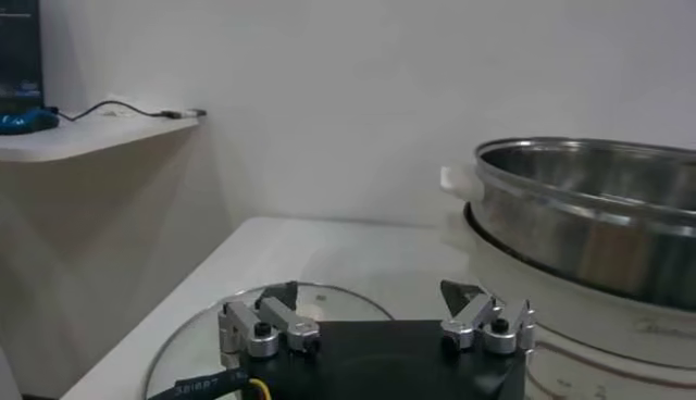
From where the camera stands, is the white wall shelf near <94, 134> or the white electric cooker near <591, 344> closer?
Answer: The white wall shelf near <94, 134> and the white electric cooker near <591, 344> differ in depth, and the closer of them is the white electric cooker.
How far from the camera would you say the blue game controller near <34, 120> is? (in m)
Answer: Relative to the camera, the blue game controller near <34, 120> sits at a depth of 0.523 m.
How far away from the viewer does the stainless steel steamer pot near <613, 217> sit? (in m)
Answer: The stainless steel steamer pot near <613, 217> is at a depth of 0.252 m.
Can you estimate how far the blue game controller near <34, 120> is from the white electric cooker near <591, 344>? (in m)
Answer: In the real scene, the white electric cooker near <591, 344> and the blue game controller near <34, 120> are separated by 0.744 m, point to point.
